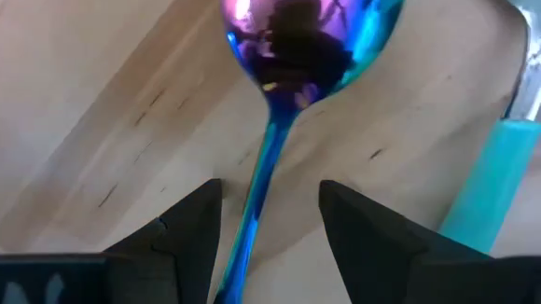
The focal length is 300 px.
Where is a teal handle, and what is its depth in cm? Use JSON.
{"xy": [473, 221], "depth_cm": 9.9}
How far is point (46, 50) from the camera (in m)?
0.09
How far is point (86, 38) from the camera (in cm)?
8.5
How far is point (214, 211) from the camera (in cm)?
8.9
